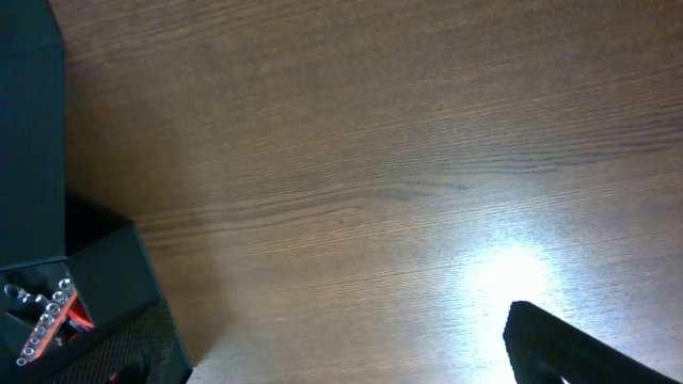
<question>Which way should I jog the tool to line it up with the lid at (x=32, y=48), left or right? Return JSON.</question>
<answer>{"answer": "left"}</answer>
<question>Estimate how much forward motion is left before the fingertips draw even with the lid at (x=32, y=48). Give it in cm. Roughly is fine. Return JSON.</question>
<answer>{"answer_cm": 24}</answer>
